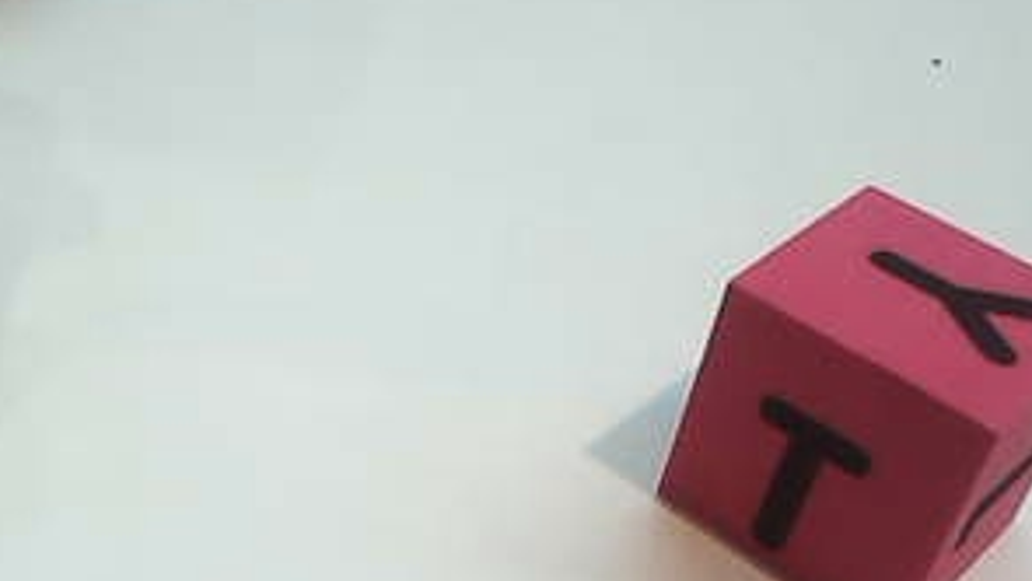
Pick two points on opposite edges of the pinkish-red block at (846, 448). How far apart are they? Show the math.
Physical span ≈ 7.0 cm
Endpoints: (779, 572), (964, 231)
Span in the image = √((964 − 779)² + (572 − 231)²) = 388 px
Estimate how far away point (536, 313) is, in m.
0.343
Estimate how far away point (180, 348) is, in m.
0.323
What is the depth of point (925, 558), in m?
0.264
